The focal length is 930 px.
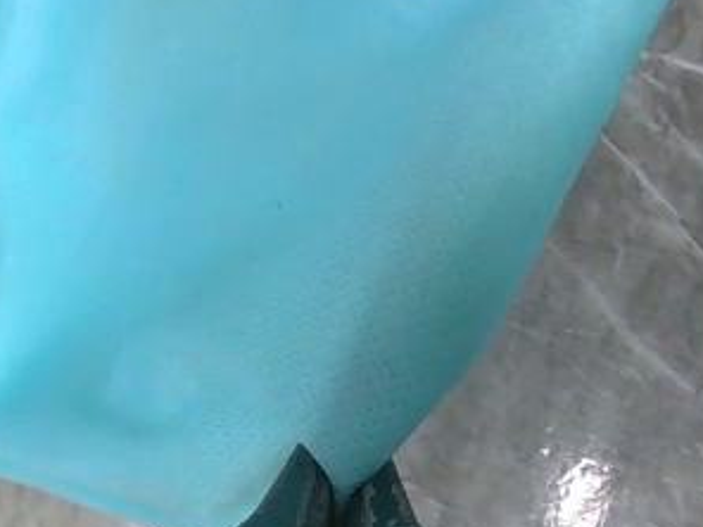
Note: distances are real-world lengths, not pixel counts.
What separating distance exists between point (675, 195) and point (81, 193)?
0.496 feet

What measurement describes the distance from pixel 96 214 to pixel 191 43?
0.157 feet

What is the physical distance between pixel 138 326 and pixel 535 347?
0.332 feet

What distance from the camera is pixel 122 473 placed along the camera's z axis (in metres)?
0.221

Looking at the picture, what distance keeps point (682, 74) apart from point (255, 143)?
11.2 cm

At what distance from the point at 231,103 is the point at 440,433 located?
0.099 m

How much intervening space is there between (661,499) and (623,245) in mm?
68

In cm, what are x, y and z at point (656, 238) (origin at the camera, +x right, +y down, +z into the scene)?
(8.0, -0.6, 24.1)

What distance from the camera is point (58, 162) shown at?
23.7cm

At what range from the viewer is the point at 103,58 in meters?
0.237

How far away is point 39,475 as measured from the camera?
235 millimetres

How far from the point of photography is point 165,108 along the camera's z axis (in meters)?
0.234

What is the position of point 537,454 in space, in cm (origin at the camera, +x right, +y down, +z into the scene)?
(4.9, 5.1, 24.1)

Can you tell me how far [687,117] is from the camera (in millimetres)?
242

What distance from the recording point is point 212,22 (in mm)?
233

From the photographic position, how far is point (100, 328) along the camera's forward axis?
0.758ft

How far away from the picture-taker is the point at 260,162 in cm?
22.1

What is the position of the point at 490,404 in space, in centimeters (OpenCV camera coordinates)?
(3.7, 3.7, 24.2)
